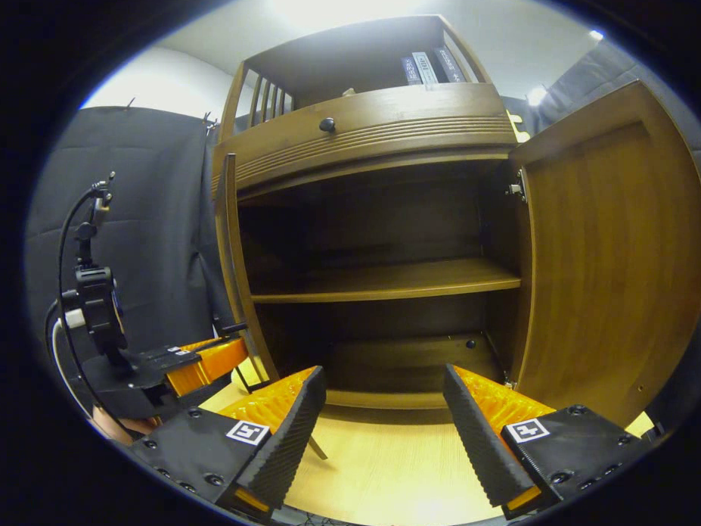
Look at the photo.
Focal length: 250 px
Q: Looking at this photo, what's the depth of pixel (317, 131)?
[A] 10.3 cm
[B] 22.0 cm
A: [B] 22.0 cm
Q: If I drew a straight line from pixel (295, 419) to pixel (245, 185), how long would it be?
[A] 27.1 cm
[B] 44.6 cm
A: [A] 27.1 cm
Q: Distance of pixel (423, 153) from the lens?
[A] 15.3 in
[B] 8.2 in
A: [B] 8.2 in
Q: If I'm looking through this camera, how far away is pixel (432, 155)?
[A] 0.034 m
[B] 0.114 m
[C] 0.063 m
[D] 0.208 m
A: [D] 0.208 m
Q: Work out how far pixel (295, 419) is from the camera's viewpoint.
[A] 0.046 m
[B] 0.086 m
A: [B] 0.086 m
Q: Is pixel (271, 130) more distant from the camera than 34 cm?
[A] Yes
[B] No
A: [B] No
